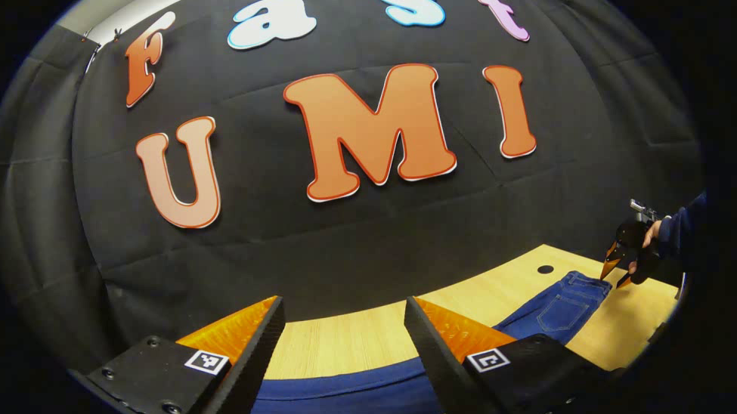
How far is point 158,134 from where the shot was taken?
450 mm

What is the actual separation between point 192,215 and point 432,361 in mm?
663

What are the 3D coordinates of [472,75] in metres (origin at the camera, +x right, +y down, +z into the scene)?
(0.314, -0.423, 0.554)

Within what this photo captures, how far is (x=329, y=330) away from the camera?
2.144ft

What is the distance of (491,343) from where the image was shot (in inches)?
3.26

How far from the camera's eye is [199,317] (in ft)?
1.90

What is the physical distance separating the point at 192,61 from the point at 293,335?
3.219ft

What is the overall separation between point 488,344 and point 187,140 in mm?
702

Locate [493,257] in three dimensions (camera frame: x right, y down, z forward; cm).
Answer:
(44.0, 20.1, 75.2)

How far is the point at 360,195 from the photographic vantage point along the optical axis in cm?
58.6

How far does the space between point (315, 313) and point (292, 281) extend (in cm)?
16.0

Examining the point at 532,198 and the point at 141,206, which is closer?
the point at 141,206

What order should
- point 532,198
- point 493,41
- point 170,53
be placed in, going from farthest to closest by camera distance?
point 532,198 → point 493,41 → point 170,53

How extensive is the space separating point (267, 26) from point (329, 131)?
1.302 ft

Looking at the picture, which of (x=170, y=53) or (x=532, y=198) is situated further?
(x=532, y=198)

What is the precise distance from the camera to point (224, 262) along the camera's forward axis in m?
0.57

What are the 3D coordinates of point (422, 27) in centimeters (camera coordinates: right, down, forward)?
(17.6, -57.3, 49.5)

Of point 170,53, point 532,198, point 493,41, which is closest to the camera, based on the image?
point 170,53

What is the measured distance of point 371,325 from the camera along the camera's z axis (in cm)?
65.8

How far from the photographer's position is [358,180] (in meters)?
0.57

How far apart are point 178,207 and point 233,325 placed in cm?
61.0

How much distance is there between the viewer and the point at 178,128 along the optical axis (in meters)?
0.46
